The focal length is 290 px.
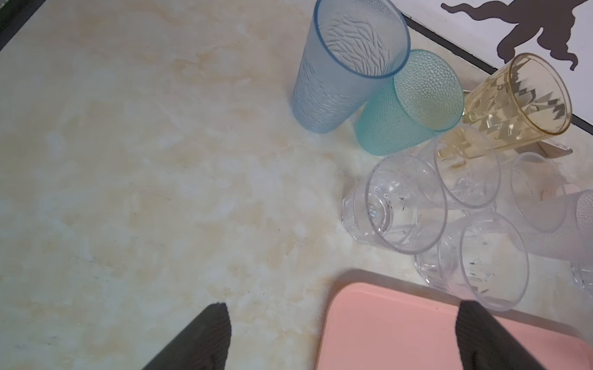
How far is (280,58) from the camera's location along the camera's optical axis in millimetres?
349

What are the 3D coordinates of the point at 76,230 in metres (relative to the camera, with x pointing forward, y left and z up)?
(0.280, 0.180, -0.033)

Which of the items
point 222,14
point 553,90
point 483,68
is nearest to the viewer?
point 553,90

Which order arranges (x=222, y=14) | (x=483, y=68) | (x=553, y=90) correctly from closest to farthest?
1. (x=553, y=90)
2. (x=222, y=14)
3. (x=483, y=68)

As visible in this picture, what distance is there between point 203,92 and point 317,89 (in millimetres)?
138

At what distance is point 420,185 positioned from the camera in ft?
0.889

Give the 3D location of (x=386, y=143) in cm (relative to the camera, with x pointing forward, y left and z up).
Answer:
(29.4, -9.6, 4.2)

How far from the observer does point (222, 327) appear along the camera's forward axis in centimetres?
10.1

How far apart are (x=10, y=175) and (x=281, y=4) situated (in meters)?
0.309

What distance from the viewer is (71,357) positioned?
0.871ft

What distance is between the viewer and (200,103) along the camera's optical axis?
0.319 m

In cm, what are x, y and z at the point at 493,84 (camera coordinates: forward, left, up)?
(26.2, -20.1, 9.6)

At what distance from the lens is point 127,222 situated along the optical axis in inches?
11.33

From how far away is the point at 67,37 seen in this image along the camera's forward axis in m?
0.306

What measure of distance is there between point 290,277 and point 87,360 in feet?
0.536

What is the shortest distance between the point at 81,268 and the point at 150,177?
0.083m

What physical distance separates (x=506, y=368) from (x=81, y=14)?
0.411 meters

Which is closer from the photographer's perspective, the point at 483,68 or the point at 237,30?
the point at 237,30

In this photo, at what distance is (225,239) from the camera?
30.1cm

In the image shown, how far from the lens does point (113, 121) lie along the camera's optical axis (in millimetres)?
300

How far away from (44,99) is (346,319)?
0.341 meters

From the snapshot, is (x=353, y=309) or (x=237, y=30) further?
(x=237, y=30)

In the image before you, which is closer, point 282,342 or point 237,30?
point 282,342
